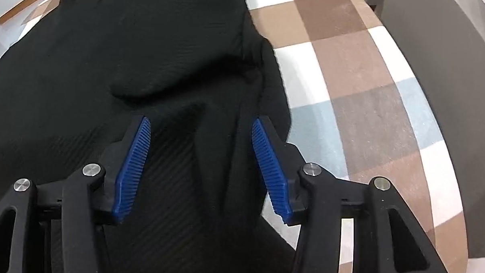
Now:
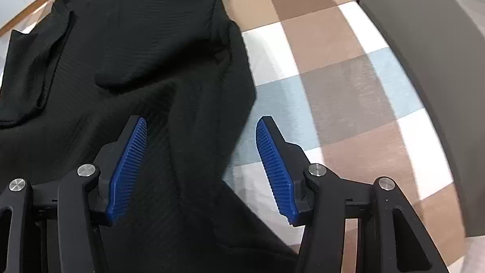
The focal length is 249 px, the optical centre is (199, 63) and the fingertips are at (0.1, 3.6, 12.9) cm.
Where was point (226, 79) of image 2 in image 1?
[261, 104]
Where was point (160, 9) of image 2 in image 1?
[181, 15]
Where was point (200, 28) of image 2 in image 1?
[230, 43]
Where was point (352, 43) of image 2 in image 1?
[381, 71]
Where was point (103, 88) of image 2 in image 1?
[118, 99]
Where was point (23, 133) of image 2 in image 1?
[27, 141]
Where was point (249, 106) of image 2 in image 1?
[285, 133]
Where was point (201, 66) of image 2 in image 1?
[229, 84]
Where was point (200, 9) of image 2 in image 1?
[228, 22]
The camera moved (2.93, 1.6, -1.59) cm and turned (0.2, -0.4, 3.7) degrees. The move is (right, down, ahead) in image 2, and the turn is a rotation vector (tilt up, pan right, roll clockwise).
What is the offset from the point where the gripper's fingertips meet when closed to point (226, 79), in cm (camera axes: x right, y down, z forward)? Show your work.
Match in image 1: (261, 104)
Lens distortion: small
Corrected for the turn = (261, 104) rotated by (-0.2, 0.4, -3.7) degrees = (265, 101)
Parallax in x = 265 − 226 = 39 px
Pixels from centre = 265 − 199 = 66 px
Depth = (focal length × move right − pixels from centre × move ahead) / parallax = (249 × 2.93 − 66 × (-1.59)) / 39 = (729.57 − (-104.94)) / 39 = 834.51 / 39 = 21.4 cm
Right of the camera = (x − centre x) × depth / focal length = (226 − 199) × 21.4 / 249 = 2.3 cm
Down from the camera = (y − centre y) × depth / focal length = (79 − 63) × 21.4 / 249 = 1.4 cm
Offset = (right, down, depth) − fingertips = (2.3, 1.4, 21.4) − (0.1, 3.6, 12.9) = (2.2, -2.2, 8.5) cm
Between the fingers? no
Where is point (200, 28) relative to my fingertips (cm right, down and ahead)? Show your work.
Match in image 1: (230, 43)
Lens distortion: small
Corrected for the turn = (230, 43) rotated by (-0.2, 0.4, -3.7) degrees = (230, 42)
Parallax in x = 230 − 200 = 30 px
Pixels from centre = 230 − 199 = 31 px
Depth = (focal length × move right − pixels from centre × move ahead) / parallax = (249 × 2.93 − 31 × (-1.59)) / 30 = (729.57 − (-49.29)) / 30 = 778.86 / 30 = 26.0 cm
Right of the camera = (x − centre x) × depth / focal length = (200 − 199) × 26.0 / 249 = 0.1 cm
Down from the camera = (y − centre y) × depth / focal length = (28 − 63) × 26.0 / 249 = -3.7 cm
Offset = (right, down, depth) − fingertips = (0.1, -3.7, 26.0) − (0.1, 3.6, 12.9) = (0.0, -7.3, 13.1) cm
Between the fingers? no
